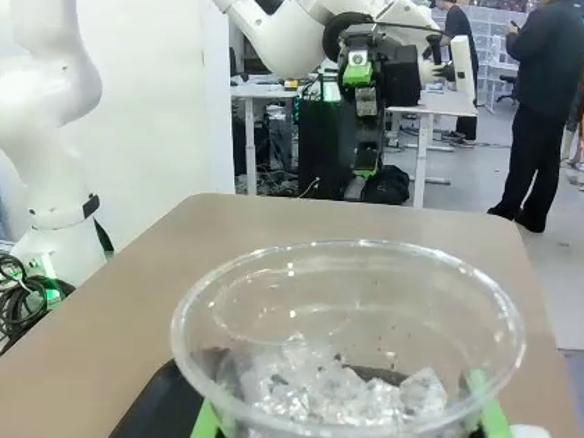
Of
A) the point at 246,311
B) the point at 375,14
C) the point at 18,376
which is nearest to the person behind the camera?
the point at 246,311

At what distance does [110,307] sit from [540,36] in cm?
250.0

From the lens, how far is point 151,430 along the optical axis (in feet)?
1.283

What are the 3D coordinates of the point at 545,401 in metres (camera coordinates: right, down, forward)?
(0.223, 0.159, 0.386)

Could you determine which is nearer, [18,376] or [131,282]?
[18,376]

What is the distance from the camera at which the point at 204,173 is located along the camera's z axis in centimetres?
190.5

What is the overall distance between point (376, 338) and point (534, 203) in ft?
9.638

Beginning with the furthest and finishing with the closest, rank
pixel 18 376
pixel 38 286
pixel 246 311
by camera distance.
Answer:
1. pixel 38 286
2. pixel 18 376
3. pixel 246 311

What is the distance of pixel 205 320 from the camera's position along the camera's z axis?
0.132 m

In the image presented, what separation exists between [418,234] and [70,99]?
584 millimetres

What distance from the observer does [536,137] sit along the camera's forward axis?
98.59 inches

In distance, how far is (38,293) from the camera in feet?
2.473

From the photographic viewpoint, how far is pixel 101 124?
1880mm

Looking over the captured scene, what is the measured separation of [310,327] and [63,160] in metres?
0.715

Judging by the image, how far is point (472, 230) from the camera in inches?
29.66

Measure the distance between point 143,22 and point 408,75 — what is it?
146.6 centimetres

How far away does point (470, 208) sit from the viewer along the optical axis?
3187mm

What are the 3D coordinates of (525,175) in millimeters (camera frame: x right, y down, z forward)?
(1309, -256, 2639)

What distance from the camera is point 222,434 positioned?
4.40 inches

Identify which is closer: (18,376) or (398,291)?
(398,291)

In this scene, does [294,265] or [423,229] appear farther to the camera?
[423,229]

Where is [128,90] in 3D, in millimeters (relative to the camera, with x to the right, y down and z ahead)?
(-620, -490, 1815)

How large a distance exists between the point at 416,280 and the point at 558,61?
267.8 cm
